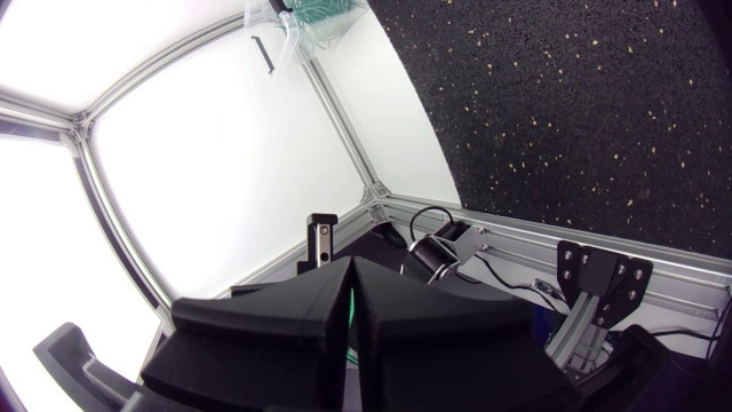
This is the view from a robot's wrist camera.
Input: What distance separates the surface at <556, 148> from the camera?
Output: 0.247 m
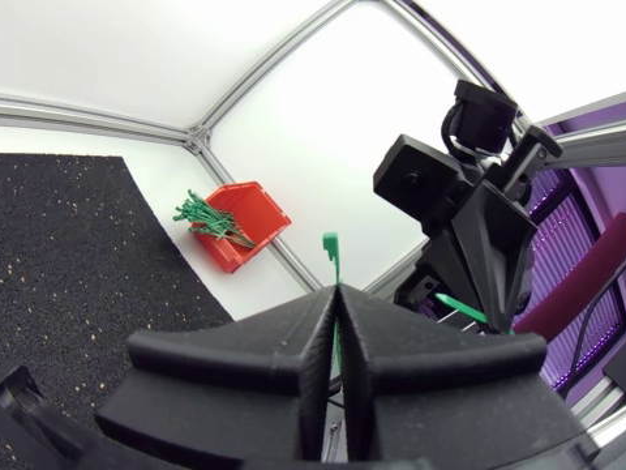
Input: What distance separates the surface at <494, 186> from the camera?
Output: 0.152 m
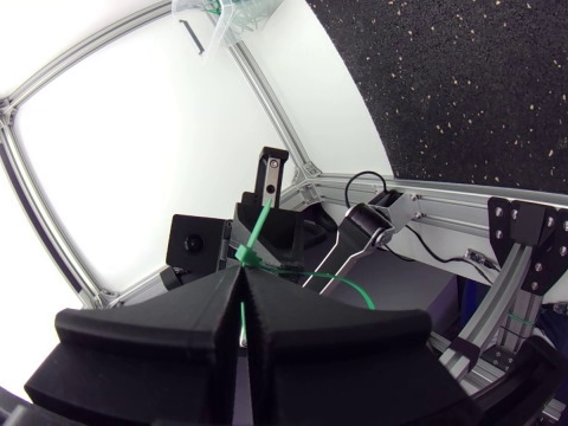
Input: What distance separates the surface at <95, 245> from the camera?
Output: 0.635 m
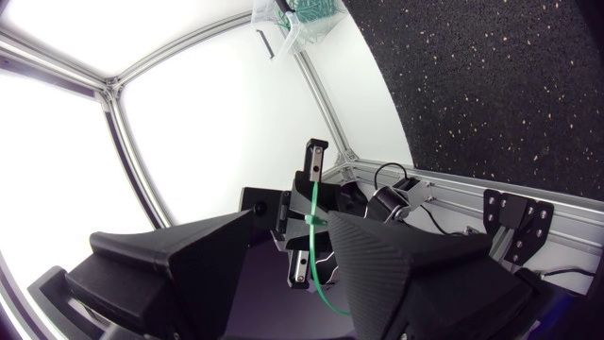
Input: What distance separates the surface at <418, 28> from the camera?
Output: 0.282 m
